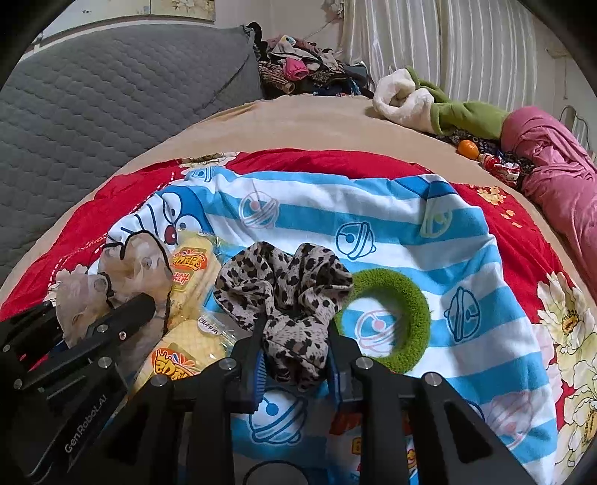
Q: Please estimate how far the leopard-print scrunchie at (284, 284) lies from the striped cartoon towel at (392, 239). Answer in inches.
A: 4.5
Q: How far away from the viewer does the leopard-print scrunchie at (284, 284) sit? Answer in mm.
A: 122
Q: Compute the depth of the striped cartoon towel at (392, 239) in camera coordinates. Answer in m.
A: 0.186
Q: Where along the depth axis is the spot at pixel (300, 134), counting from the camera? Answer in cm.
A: 46.3
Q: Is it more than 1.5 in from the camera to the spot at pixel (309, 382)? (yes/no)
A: Yes.
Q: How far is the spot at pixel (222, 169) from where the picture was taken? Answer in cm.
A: 21.2
